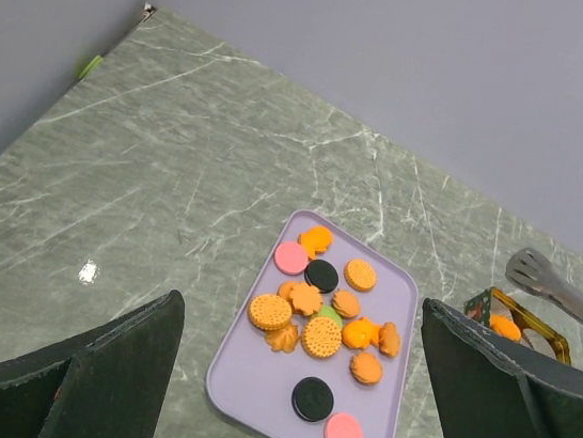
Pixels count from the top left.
If the photo is revealed on screen with an upward wipe, which of the pink cookie near (292,261) or the black cookie near (313,396) shows up first? the black cookie
To drag a selection box from the center of the pink cookie near (292,261) to the center of the black cookie near (313,396) in top-origin pixel coordinates, would the y displacement be negative or positive? positive
